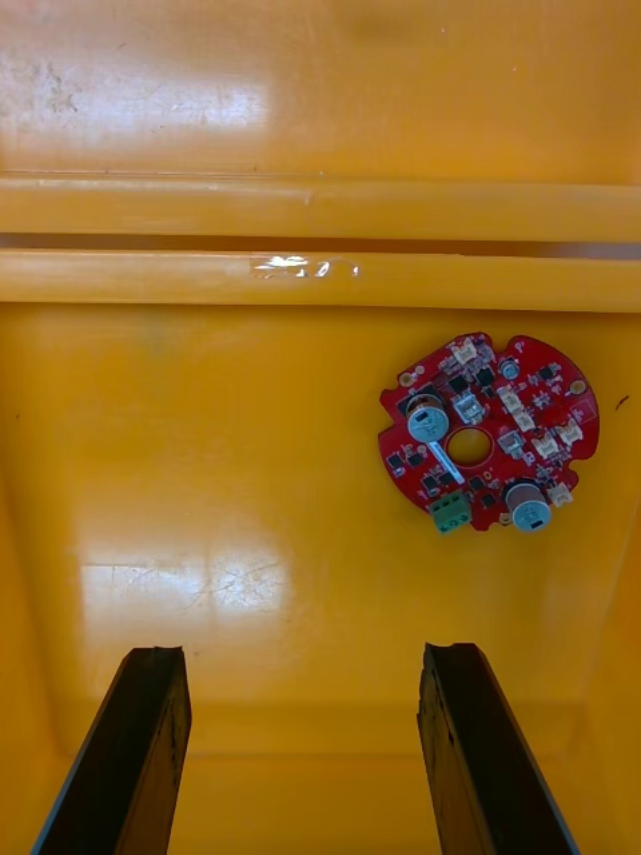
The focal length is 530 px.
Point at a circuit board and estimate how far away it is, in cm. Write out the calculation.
Position in the image: (533, 410)
Opposite edges: (381, 433), (598, 430)
Span in pixels = sqrt((598 - 381)**2 + (433 - 430)**2) = 217 px
True span ~ 9.0 cm
Depth = focal length * true span / span in pixels = 530 * 9.0 / 217 = 22.0 cm
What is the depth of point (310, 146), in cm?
19.6
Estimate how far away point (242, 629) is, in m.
0.27
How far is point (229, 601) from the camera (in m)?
0.27
